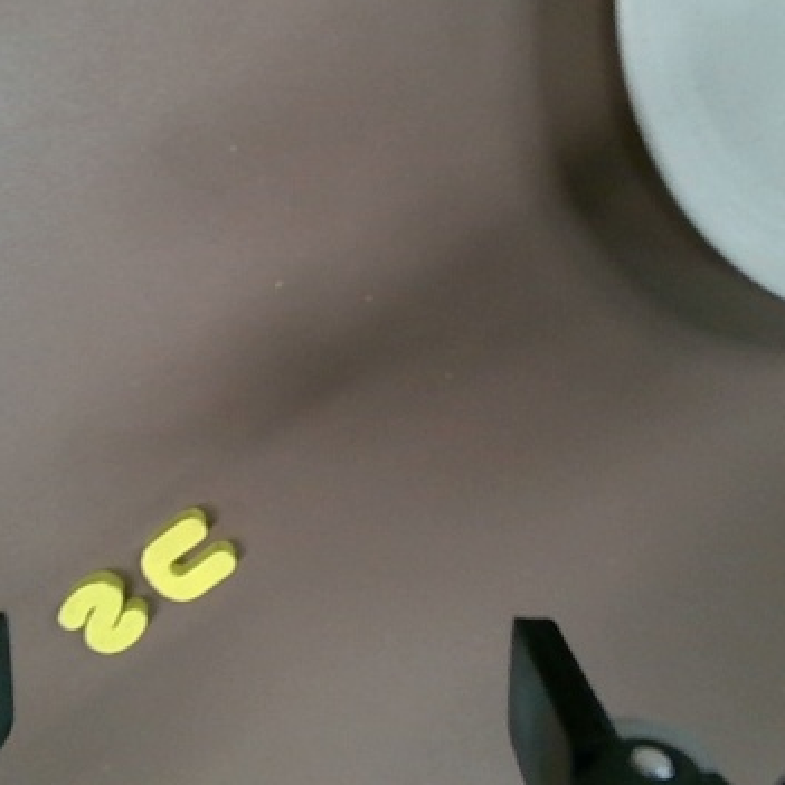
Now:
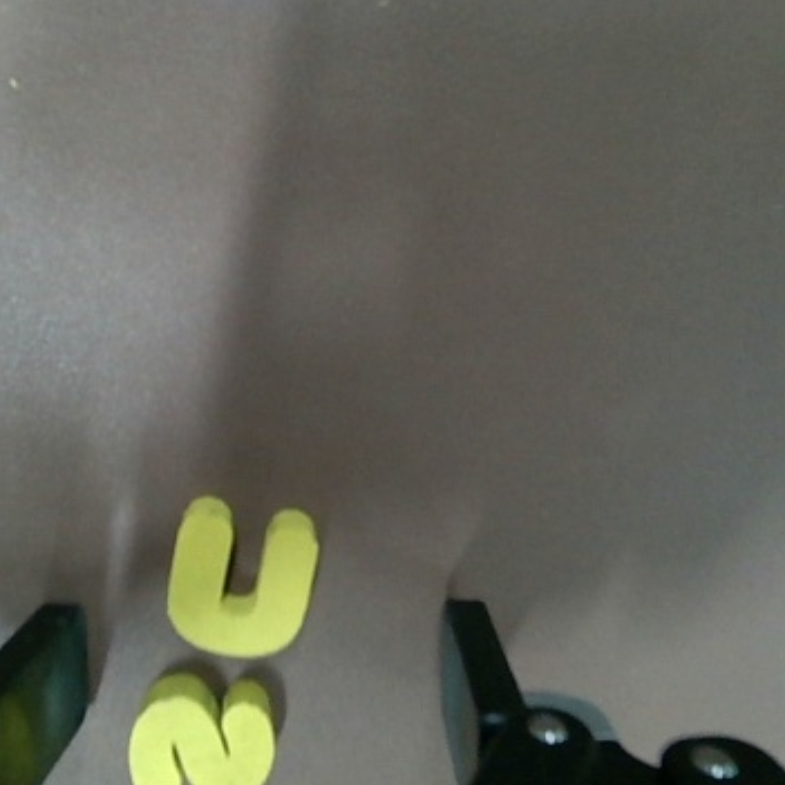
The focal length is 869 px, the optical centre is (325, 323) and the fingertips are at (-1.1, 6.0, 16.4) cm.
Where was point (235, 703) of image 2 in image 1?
[132, 607]
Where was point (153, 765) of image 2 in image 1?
[77, 613]
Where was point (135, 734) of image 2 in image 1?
[79, 590]
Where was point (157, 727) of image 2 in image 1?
[89, 596]
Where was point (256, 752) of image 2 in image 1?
[132, 629]
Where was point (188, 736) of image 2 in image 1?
[104, 607]
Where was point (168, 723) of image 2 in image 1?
[97, 596]
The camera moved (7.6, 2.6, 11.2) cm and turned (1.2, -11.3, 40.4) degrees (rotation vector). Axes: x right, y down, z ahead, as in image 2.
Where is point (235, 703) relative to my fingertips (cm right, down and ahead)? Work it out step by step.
Match in image 1: (132, 607)
Lens distortion: small
Corrected for the turn = (132, 607) rotated by (-1.2, 11.3, -40.4) degrees = (528, 625)
Disparity in x = 528 - 235 = 293 px
Pixels from centre = 528 - 325 = 203 px
Depth = (focal length × move right - pixels from centre × move ahead) / disparity = (869 × 7.6 - 203 × 11.2) / 293 = (6604.4 - 2273.6) / 293 = 4330.8 / 293 = 14.8 cm
Right of the camera = (x - centre x) × depth / focal length = (235 - 325) × 14.8 / 869 = -1.5 cm
Down from the camera = (y - centre y) × depth / focal length = (703 - 323) × 14.8 / 869 = 6.5 cm
From the fingertips = (right, down, depth) - fingertips = (-1.5, 6.5, 14.8) - (-1.1, 6.0, 16.4) = (-0.4, 0.5, -1.6) cm
Between the fingers? yes
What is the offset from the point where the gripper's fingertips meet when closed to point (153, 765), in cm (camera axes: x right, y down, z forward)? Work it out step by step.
Match in image 1: (77, 613)
Lens distortion: small
Corrected for the turn = (77, 613) rotated by (-1.2, 11.3, -40.4) degrees = (489, 662)
Disparity in x = 489 - 153 = 336 px
Pixels from centre = 489 - 325 = 164 px
Depth = (focal length × move right - pixels from centre × move ahead) / disparity = (869 × 7.6 - 164 × 11.2) / 336 = (6604.4 - 1836.8) / 336 = 4767.6 / 336 = 14.2 cm
Right of the camera = (x - centre x) × depth / focal length = (153 - 325) × 14.2 / 869 = -2.8 cm
Down from the camera = (y - centre y) × depth / focal length = (765 - 323) × 14.2 / 869 = 7.2 cm
From the fingertips = (right, down, depth) - fingertips = (-2.8, 7.2, 14.2) - (-1.1, 6.0, 16.4) = (-1.7, 1.2, -2.2) cm
Between the fingers? maybe
